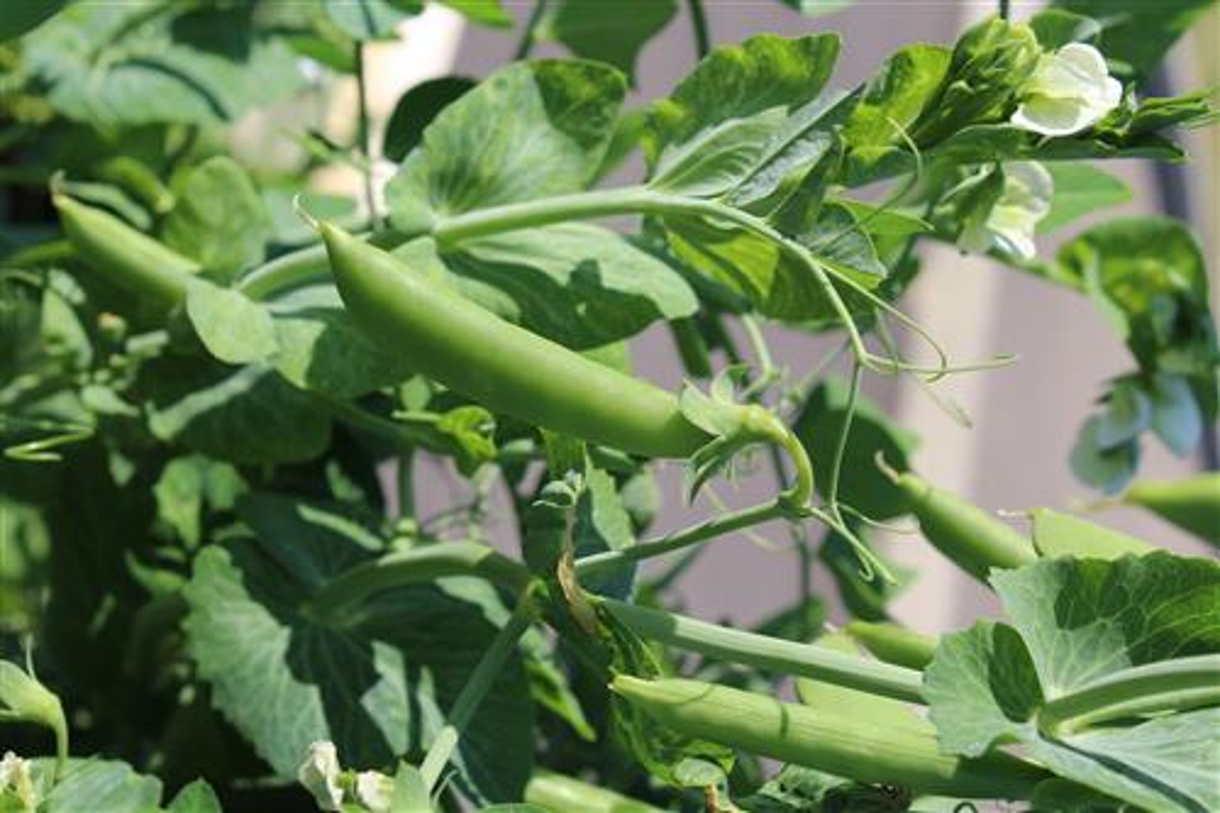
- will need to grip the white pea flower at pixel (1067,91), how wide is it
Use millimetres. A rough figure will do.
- About 19 mm, judging by the image.
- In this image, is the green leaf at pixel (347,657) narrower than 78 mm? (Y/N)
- Y
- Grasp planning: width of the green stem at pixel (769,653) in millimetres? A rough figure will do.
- The green stem at pixel (769,653): about 5 mm.
